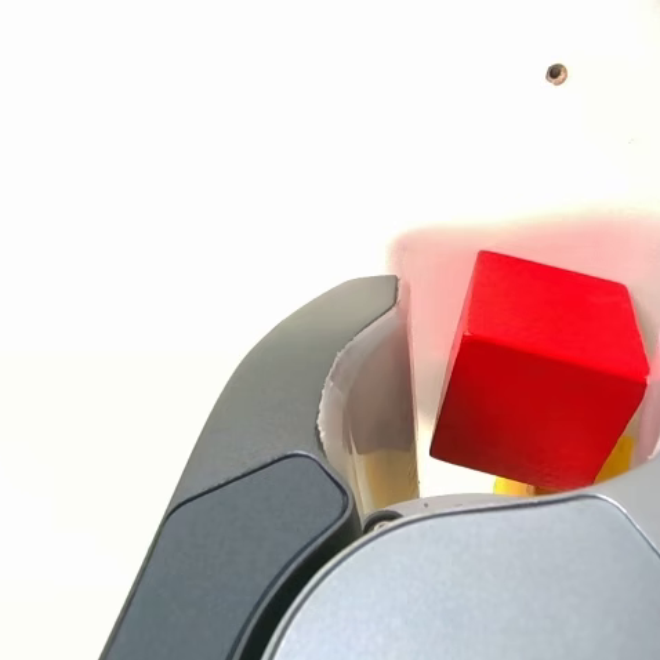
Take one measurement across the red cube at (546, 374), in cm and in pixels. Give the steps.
Actual size ≈ 5.2 cm
Opposite edges: (519, 481), (573, 272)
Size in pixels = √((573 - 519)² + (481 - 272)²) = 216 px
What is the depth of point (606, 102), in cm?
11.8
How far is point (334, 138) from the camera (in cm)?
13.4
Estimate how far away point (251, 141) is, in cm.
13.9
